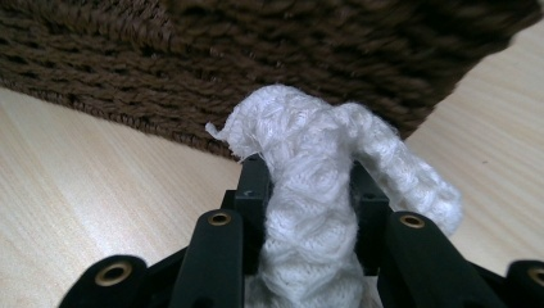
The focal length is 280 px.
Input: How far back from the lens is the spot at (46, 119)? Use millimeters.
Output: 168 mm
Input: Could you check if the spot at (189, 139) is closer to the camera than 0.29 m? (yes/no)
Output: yes
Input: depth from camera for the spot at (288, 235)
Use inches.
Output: 2.7 in
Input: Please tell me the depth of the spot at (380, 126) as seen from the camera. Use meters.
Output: 0.083 m
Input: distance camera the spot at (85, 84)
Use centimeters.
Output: 14.4 cm
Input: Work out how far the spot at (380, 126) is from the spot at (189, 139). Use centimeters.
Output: 10.7 cm
